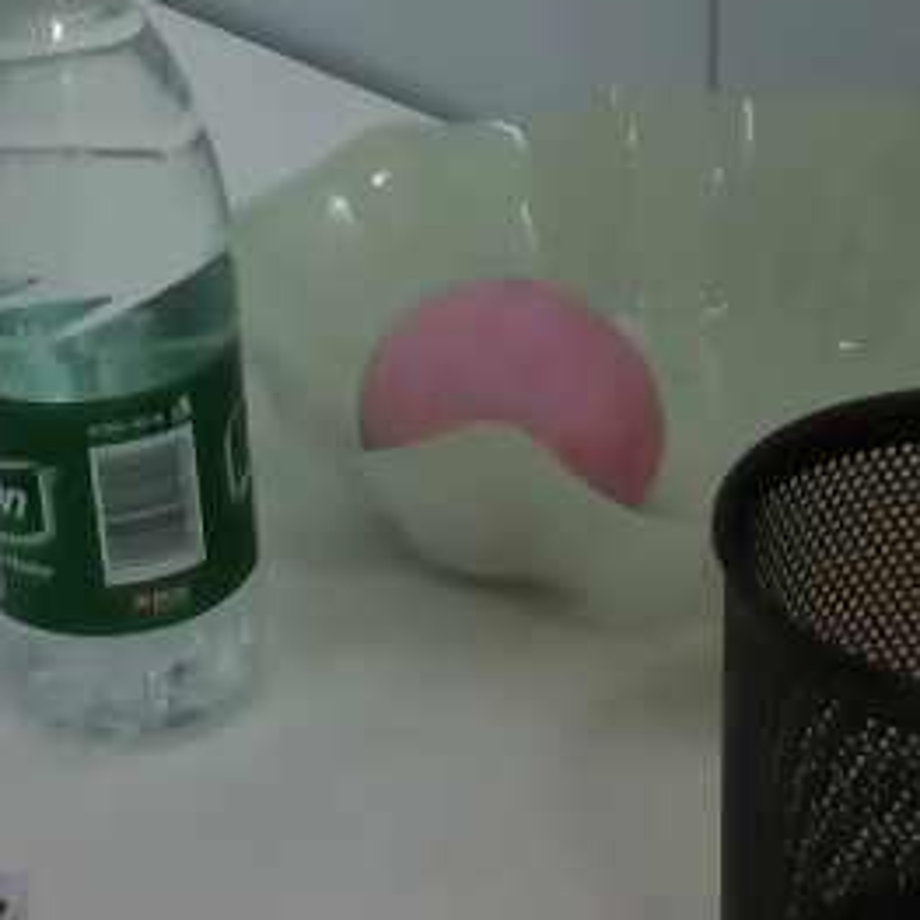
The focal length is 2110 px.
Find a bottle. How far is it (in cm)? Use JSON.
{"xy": [89, 351], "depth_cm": 39.9}
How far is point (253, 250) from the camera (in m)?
0.541
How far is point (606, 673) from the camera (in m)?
0.446
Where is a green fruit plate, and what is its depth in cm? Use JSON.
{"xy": [771, 264], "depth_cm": 56.1}
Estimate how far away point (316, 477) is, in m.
0.530
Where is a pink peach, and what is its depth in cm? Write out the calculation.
Location: (515, 393)
Edge pixels: (375, 346), (661, 411)
Size in pixels = √((661 - 375)² + (411 - 346)²) = 293 px
Actual size ≈ 6.4 cm
Distance = focal length · actual size / size in pixels = 2110 · 6.4 / 293 = 46.1 cm
